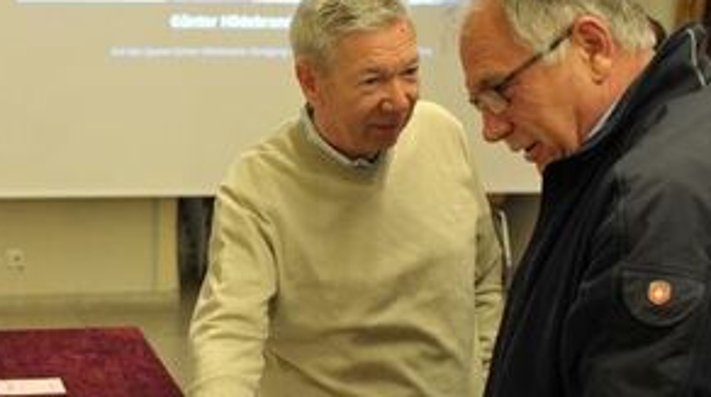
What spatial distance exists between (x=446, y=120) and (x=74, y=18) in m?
4.37

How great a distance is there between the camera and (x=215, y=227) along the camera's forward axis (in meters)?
2.39

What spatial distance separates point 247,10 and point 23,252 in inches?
60.4

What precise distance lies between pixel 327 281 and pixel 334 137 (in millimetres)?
228

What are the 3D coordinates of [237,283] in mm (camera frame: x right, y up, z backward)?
(-181, -130, -2299)

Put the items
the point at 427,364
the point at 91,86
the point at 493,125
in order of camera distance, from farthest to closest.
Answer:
1. the point at 91,86
2. the point at 427,364
3. the point at 493,125

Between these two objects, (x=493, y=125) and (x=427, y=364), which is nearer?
(x=493, y=125)

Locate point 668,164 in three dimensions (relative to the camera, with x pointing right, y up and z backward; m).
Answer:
(0.35, 0.04, -1.70)

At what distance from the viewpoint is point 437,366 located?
7.93 ft

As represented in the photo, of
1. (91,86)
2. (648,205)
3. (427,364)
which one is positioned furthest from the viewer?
(91,86)

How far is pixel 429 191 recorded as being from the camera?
97.0 inches

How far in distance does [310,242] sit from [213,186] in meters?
4.71

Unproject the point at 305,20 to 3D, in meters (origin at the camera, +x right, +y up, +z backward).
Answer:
(-0.08, 0.28, -2.36)

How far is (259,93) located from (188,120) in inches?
14.0

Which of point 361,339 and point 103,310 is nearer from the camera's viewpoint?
point 361,339

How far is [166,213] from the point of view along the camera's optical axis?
714cm

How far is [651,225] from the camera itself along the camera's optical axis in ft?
5.49

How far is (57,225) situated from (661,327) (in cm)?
565

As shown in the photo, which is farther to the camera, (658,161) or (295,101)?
(295,101)

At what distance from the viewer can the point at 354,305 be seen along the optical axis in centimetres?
238

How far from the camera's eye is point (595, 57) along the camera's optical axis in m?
1.90

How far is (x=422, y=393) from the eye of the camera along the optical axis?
2.38 meters

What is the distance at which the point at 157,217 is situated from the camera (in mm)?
7153
